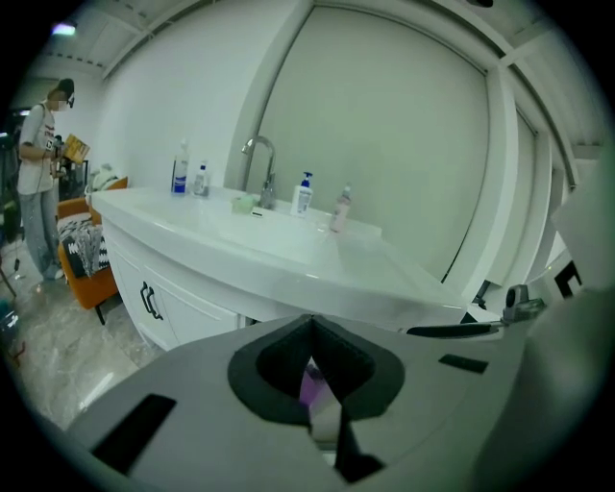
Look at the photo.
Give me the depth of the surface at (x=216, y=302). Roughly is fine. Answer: The surface at (x=216, y=302) appears at a camera distance of 23 cm.
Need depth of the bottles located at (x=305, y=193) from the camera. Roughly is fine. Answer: The depth of the bottles located at (x=305, y=193) is 50 cm.
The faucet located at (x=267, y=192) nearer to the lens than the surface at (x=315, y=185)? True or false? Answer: true
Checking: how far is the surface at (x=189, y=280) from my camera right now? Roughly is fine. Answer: By my estimate, the surface at (x=189, y=280) is 22 cm from the camera.
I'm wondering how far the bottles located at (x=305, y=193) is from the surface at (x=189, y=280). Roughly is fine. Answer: The surface at (x=189, y=280) and the bottles located at (x=305, y=193) sit about 43 cm from each other.
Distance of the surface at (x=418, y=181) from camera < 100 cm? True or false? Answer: true
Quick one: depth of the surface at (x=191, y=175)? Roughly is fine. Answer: By my estimate, the surface at (x=191, y=175) is 55 cm from the camera.
